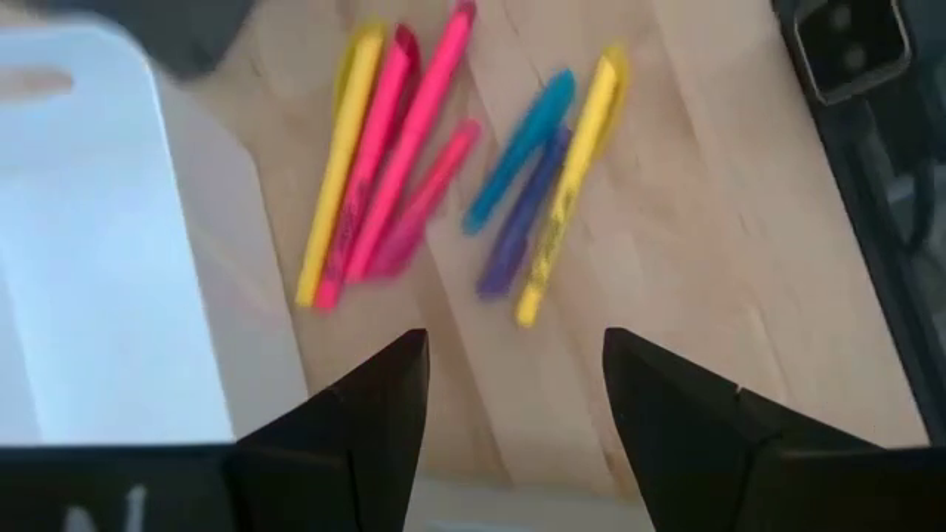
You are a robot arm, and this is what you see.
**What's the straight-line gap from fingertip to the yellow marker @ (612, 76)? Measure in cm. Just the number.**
16.2

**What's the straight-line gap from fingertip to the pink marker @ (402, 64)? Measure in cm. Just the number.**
16.3

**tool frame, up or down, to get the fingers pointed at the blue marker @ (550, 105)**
up

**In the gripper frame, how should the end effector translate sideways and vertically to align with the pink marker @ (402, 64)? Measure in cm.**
left: 4.4, then up: 7.0

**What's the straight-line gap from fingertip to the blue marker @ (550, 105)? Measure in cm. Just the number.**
14.8

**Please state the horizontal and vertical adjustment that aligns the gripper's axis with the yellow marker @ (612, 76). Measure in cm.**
right: 5.2, then up: 6.5

